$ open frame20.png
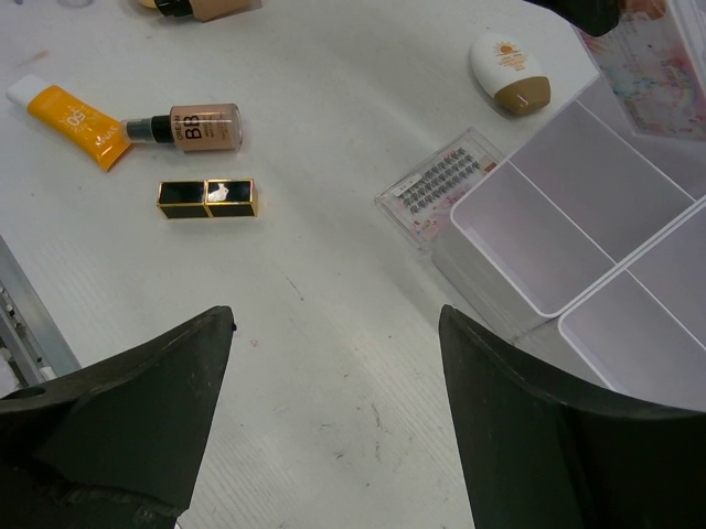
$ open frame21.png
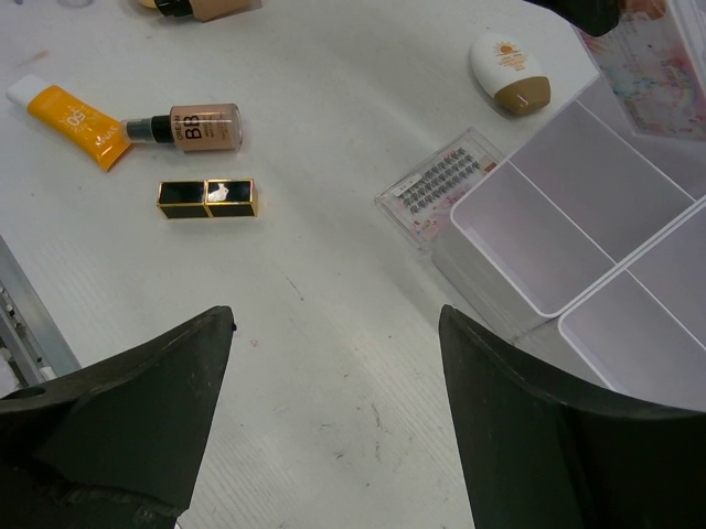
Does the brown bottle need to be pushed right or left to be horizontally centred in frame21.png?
Right.
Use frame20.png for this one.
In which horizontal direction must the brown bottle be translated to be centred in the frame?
Right.
